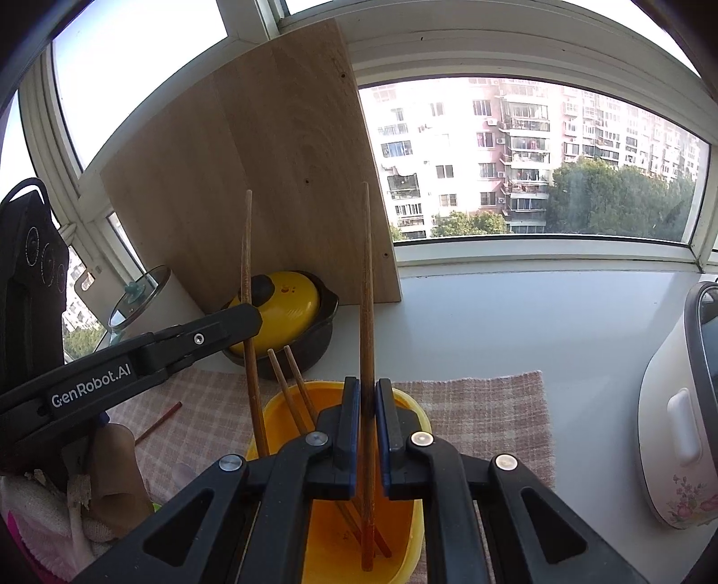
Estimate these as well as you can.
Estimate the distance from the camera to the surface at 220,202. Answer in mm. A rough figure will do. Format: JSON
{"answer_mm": 353}
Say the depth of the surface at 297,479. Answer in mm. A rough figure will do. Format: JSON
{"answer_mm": 62}
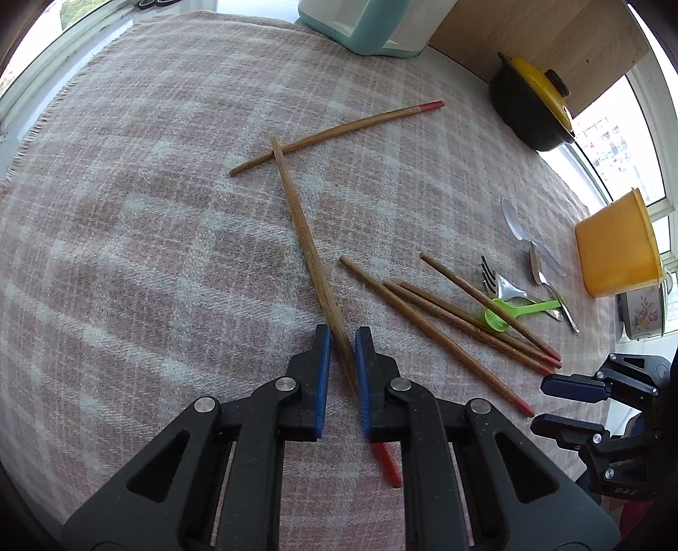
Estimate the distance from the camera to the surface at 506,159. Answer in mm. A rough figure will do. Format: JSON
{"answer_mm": 241}
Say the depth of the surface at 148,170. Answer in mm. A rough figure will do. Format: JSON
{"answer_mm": 114}
